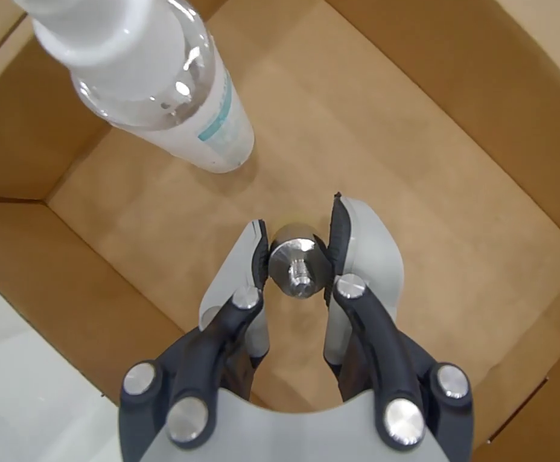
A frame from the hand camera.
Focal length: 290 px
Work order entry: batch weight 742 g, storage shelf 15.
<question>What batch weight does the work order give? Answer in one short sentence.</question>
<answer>The work order gives a batch weight of 742 g.</answer>
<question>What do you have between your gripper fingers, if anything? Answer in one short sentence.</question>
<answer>A small, shiny, round metal object with a short stem is between my fingers.</answer>
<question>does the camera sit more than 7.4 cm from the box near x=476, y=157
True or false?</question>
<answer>true</answer>
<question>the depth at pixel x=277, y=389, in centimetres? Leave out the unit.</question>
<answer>17.6</answer>
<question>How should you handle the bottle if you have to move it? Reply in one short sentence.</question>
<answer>Grip it gently around its body and keep it upright so it doesn't spill.</answer>
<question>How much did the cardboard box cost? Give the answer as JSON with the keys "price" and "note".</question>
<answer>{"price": null, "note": "The price can't be told from the photo."}</answer>
